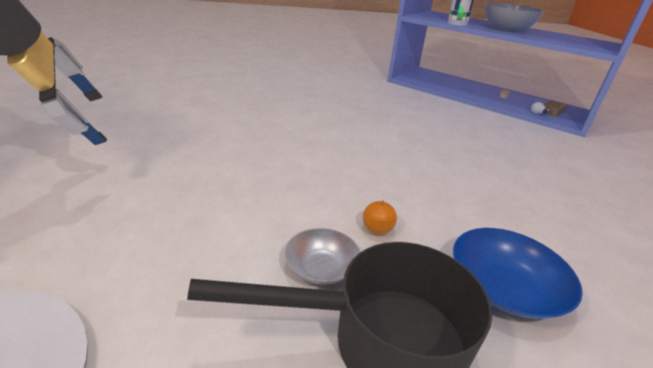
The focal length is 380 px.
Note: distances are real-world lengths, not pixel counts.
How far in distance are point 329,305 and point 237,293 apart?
3.94 inches

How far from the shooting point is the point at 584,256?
659 mm

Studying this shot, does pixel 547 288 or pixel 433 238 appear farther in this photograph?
pixel 433 238

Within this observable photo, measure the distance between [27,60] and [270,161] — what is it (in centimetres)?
46.2

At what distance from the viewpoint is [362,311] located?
1.699 ft

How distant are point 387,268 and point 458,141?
2.018 feet

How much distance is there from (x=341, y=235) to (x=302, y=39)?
1548 mm

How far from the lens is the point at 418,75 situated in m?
1.477

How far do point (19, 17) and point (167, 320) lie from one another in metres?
0.424

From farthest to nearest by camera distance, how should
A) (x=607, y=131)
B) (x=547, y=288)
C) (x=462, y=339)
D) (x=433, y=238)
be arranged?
(x=607, y=131) → (x=433, y=238) → (x=547, y=288) → (x=462, y=339)

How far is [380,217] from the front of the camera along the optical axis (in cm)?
63.1

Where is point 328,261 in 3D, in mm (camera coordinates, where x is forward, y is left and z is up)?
(595, -3, -122)

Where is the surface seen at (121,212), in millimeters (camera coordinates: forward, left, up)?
(660, 360, -51)

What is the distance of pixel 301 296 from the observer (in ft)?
1.337

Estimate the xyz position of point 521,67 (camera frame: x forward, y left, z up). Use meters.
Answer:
(1.787, -0.926, 0.552)

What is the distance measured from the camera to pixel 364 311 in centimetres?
51.8

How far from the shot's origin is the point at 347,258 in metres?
0.591

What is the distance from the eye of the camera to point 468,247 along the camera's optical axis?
0.620 meters

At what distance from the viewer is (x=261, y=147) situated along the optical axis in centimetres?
90.7

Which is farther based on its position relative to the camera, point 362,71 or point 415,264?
point 362,71

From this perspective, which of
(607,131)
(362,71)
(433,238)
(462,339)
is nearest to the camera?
(462,339)

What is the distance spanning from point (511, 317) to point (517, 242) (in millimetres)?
144

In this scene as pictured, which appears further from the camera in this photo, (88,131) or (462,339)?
(88,131)
